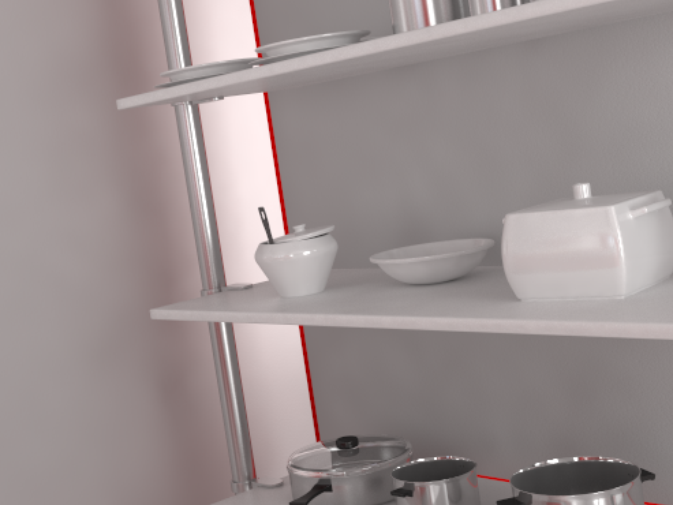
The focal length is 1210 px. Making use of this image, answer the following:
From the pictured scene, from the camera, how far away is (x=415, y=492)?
8.37ft

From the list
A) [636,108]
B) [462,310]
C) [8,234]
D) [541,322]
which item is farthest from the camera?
[8,234]

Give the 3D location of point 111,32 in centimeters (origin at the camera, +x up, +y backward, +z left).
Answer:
(64, -345, 65)

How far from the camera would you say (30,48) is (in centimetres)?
328

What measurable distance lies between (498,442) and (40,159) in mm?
1442

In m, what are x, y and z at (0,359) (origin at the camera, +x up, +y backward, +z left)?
(-0.29, -3.20, 0.90)

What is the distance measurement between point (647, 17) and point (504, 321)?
2.49 ft

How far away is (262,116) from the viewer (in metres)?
3.82

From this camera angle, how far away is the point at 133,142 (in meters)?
3.49

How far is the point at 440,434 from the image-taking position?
307 cm

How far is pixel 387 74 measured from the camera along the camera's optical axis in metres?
2.99

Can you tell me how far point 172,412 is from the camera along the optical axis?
3.57 meters

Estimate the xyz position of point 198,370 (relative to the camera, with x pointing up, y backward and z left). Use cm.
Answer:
(-36, -363, 42)

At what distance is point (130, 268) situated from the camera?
3480 millimetres

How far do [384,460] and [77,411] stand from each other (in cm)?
99

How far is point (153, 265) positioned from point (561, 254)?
1.67 m

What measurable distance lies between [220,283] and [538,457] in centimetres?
90

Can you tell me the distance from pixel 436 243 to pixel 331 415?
0.80m

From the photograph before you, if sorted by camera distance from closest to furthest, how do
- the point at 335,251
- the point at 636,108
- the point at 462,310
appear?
the point at 462,310 < the point at 636,108 < the point at 335,251

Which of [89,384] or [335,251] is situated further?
[89,384]

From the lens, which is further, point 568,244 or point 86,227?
point 86,227

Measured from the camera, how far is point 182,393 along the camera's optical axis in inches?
141

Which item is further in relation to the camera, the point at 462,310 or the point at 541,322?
the point at 462,310
